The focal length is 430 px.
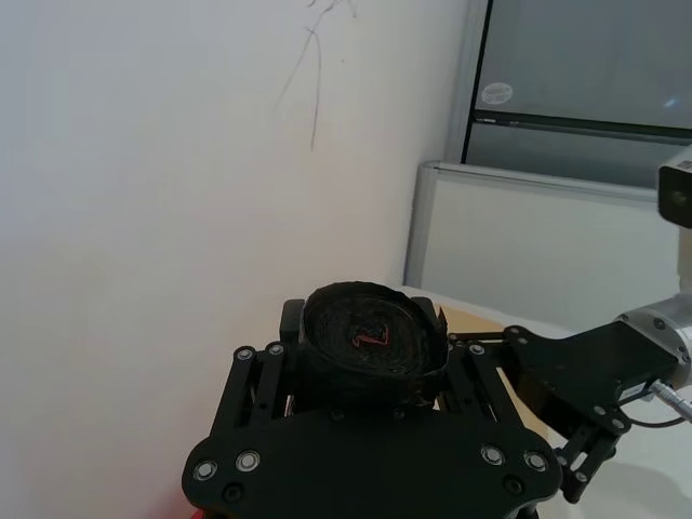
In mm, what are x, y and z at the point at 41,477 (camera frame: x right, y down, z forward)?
(-168, 120, 234)

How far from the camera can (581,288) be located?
36.10 inches

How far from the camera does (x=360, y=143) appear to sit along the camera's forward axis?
1.913ft

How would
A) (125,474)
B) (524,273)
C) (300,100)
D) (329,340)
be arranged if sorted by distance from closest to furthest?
1. (329,340)
2. (125,474)
3. (300,100)
4. (524,273)

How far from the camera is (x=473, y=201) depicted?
0.944m

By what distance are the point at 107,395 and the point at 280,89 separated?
0.274m

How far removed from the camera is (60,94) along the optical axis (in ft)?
0.650

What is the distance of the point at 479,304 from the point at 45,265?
3.073ft

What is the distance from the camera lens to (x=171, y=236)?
28.7 cm

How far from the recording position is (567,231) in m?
0.896

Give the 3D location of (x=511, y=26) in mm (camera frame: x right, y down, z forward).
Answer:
(424, -595, 1070)

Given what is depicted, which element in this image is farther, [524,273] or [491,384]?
[524,273]

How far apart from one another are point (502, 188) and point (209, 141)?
75.4cm

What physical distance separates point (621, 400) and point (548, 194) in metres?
0.732

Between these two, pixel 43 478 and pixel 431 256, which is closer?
pixel 43 478

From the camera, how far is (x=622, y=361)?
25.2 cm

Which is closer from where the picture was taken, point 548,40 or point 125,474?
point 125,474

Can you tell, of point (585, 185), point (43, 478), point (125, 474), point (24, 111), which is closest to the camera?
point (24, 111)

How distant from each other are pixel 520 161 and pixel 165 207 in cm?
111.6

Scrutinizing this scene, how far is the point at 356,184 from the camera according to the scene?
60.1 cm

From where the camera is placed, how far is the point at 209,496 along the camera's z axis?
0.090 meters

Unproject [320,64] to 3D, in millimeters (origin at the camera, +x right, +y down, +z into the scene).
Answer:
(-25, -199, 428)

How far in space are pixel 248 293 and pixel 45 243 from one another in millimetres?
199
